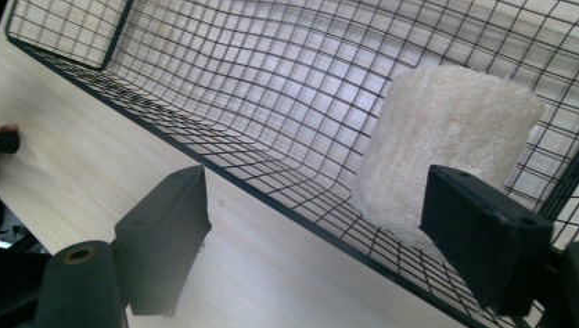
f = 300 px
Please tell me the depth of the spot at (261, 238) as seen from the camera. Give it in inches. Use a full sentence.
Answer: Looking through the camera, the spot at (261, 238) is about 8.7 inches away.
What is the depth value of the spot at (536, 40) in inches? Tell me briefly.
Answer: The depth of the spot at (536, 40) is 6.5 inches.
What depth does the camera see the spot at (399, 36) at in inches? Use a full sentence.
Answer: The distance between the camera and the spot at (399, 36) comes out to 7.6 inches.
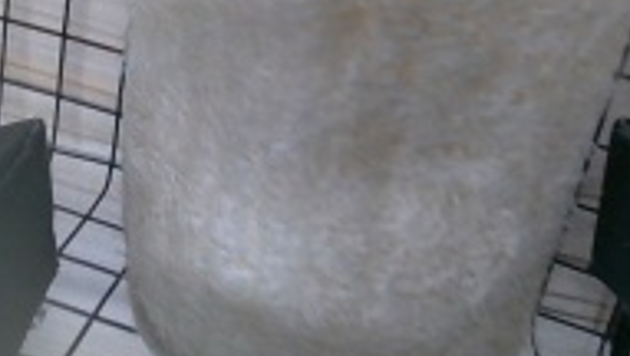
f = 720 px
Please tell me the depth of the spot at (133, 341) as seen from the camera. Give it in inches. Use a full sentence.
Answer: Looking through the camera, the spot at (133, 341) is about 6.5 inches away.
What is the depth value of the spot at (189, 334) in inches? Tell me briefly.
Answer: The depth of the spot at (189, 334) is 3.6 inches.
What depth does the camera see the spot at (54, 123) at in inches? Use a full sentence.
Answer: The distance between the camera and the spot at (54, 123) comes out to 5.8 inches.
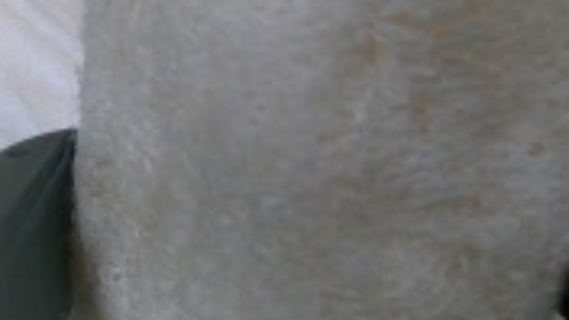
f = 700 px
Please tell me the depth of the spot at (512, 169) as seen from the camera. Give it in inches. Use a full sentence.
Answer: Looking through the camera, the spot at (512, 169) is about 2.5 inches away.
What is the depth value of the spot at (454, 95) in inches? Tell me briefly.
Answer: The depth of the spot at (454, 95) is 2.3 inches.
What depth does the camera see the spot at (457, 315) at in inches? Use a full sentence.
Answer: The distance between the camera and the spot at (457, 315) comes out to 2.7 inches.
